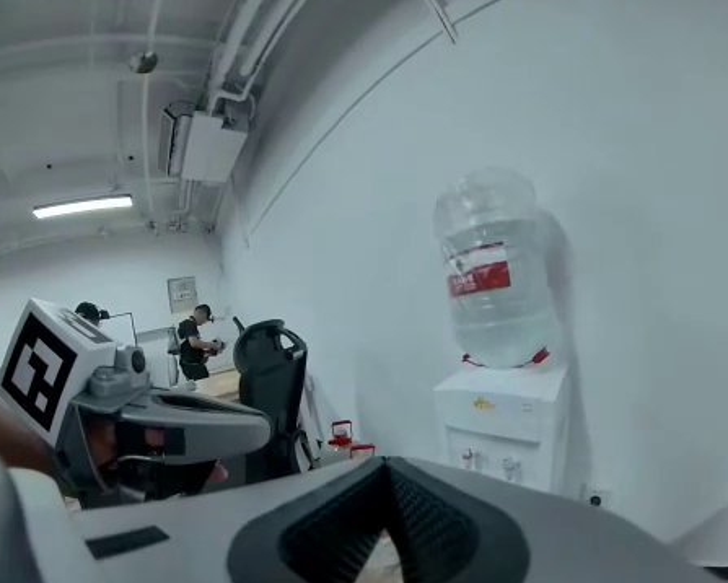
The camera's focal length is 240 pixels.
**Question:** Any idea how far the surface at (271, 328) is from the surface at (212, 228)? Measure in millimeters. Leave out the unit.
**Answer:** 3944

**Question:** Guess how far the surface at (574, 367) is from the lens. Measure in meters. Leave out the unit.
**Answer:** 0.51

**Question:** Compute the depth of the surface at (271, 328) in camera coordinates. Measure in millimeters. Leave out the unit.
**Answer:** 843

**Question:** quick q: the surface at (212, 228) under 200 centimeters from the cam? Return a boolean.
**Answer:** False

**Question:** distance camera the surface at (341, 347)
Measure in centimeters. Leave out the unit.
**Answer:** 137

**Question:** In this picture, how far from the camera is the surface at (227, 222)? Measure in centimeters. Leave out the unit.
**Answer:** 336

